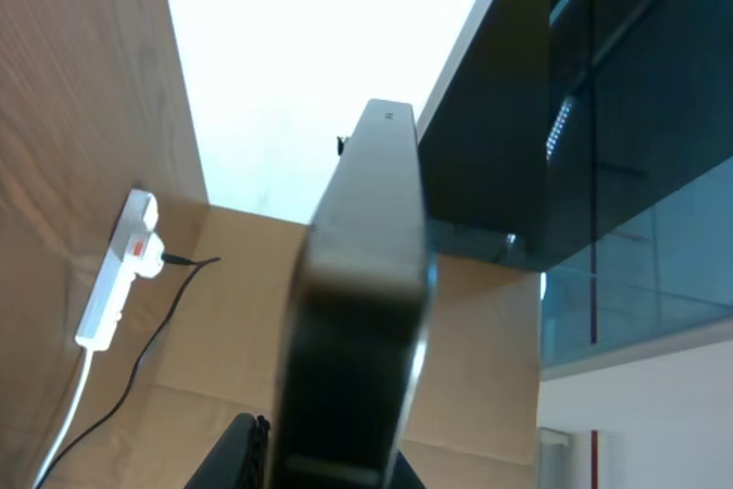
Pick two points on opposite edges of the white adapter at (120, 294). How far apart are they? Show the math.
True size ≈ 20.0 cm
Edge pixels: (98, 351), (156, 202)
Size in pixels = √((156 - 98)² + (351 - 202)²) = 160 px
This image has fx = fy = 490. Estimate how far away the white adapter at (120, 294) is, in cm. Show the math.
Distance = focal length · true size / size in pixels = 490 · 20.0 / 160 = 61.2 cm
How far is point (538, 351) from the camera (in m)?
1.059
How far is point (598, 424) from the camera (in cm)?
320.8
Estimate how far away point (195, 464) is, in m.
0.941
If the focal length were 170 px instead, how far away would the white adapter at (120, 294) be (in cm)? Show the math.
Distance = focal length · true size / size in pixels = 170 · 20.0 / 160 = 21.2 cm
